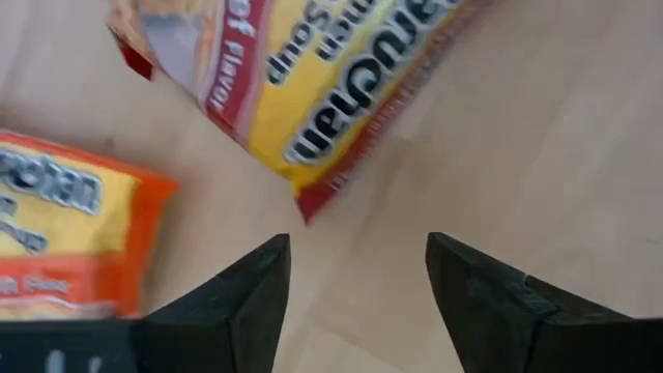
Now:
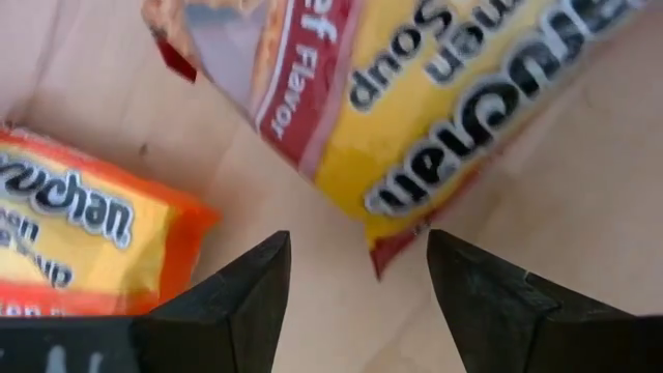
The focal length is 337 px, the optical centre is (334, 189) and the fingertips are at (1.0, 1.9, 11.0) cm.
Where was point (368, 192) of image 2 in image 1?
[285, 145]
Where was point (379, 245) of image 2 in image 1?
[303, 192]
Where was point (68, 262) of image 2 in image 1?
[44, 232]
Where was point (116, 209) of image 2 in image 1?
[85, 183]
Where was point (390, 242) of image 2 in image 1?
[312, 191]
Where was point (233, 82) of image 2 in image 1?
[181, 72]
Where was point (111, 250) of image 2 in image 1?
[82, 218]
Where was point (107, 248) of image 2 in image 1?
[78, 216]
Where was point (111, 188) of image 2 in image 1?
[80, 166]
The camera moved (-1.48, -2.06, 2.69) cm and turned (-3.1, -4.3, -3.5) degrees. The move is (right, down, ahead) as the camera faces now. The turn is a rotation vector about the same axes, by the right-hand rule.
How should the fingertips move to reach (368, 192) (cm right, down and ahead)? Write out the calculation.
In image 1: (285, 145)
Lens distortion: small
Corrected for the turn = (285, 145) rotated by (3.1, 4.3, 3.5) degrees = (314, 125)
Disparity in y = 125 − 192 = -67 px
Pixels from centre = 125 − 189 = -64 px
Depth = (focal length × move down − pixels from centre × move ahead) / disparity = (337 × (-2.06) − (-64) × 2.69) / (-67) = (-694.22 − (-172.16)) / (-67) = -522.06 / (-67) = 7.8 cm
Right of the camera = (x − centre x) × depth / focal length = (368 − 334) × 7.8 / 337 = 0.8 cm
Down from the camera = (y − centre y) × depth / focal length = (192 − 189) × 7.8 / 337 = 0.1 cm
From the fingertips = (right, down, depth) − fingertips = (0.8, 0.1, 7.8) − (1.0, 1.9, 11.0) = (-0.2, -1.8, -3.2) cm
Between the fingers? no
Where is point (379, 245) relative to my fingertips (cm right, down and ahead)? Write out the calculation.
In image 1: (303, 192)
Lens distortion: small
Corrected for the turn = (303, 192) rotated by (3.1, 4.3, 3.5) degrees = (329, 173)
Disparity in y = 173 − 245 = -72 px
Pixels from centre = 173 − 189 = -16 px
Depth = (focal length × move down − pixels from centre × move ahead) / disparity = (337 × (-2.06) − (-16) × 2.69) / (-72) = (-694.22 − (-43.04)) / (-72) = -651.18 / (-72) = 9.0 cm
Right of the camera = (x − centre x) × depth / focal length = (379 − 334) × 9.0 / 337 = 1.2 cm
Down from the camera = (y − centre y) × depth / focal length = (245 − 189) × 9.0 / 337 = 1.5 cm
From the fingertips = (right, down, depth) − fingertips = (1.2, 1.5, 9.0) − (1.0, 1.9, 11.0) = (0.2, -0.4, -2.0) cm
Between the fingers? maybe
